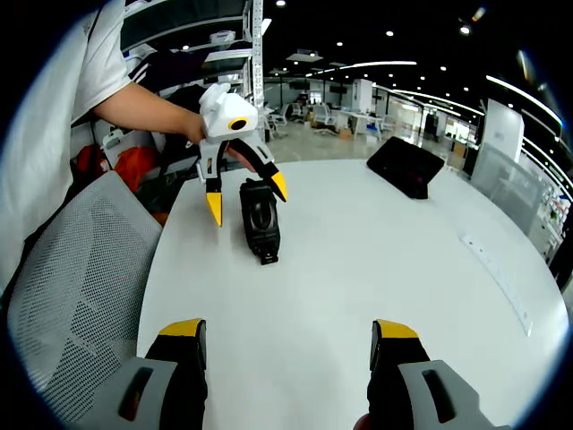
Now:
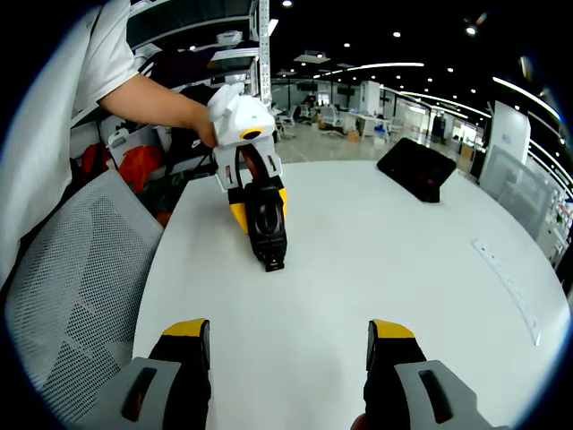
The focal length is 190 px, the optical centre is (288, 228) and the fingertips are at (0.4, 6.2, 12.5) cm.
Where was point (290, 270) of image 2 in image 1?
[284, 266]
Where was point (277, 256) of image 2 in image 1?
[272, 250]
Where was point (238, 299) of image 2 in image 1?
[235, 293]
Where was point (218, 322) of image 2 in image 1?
[215, 320]
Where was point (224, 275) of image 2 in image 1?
[221, 271]
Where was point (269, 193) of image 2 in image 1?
[264, 192]
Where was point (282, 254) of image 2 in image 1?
[276, 248]
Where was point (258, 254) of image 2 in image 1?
[253, 249]
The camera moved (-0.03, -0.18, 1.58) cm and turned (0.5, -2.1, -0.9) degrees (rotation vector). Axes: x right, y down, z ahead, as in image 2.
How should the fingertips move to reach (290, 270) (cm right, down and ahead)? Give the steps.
In image 1: (284, 266)
Lens distortion: small
With the camera's turn undone = (284, 266) rotated by (-0.5, 2.1, 0.9) degrees = (290, 268)
Disparity in y = 268 − 270 = -2 px, too small to triangulate
Depth by eye ≈ 23.3 cm
Right of the camera ≈ 0.2 cm
Down from the camera ≈ 5.4 cm
Offset = (right, down, depth) − fingertips = (0.2, 5.4, 23.3) − (0.4, 6.2, 12.5) = (-0.2, -0.8, 10.8) cm
Is that point where the fingertips would close? no
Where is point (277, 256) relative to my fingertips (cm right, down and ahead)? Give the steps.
In image 1: (272, 250)
Lens distortion: small
With the camera's turn undone = (272, 250) rotated by (-0.5, 2.1, 0.9) degrees = (279, 251)
Disparity in y = 251 − 256 = -5 px, too small to triangulate
Depth by eye ≈ 23.3 cm
Right of the camera = (x − centre x) × depth ÷ focal length = (277 − 288) × 23.3 ÷ 190 = -1.3 cm
Down from the camera = (y − centre y) × depth ÷ focal length = (256 − 228) × 23.3 ÷ 190 = 3.4 cm
Offset = (right, down, depth) − fingertips = (-1.3, 3.4, 23.3) − (0.4, 6.2, 12.5) = (-1.7, -2.8, 10.8) cm
Is that point where the fingertips would close? no
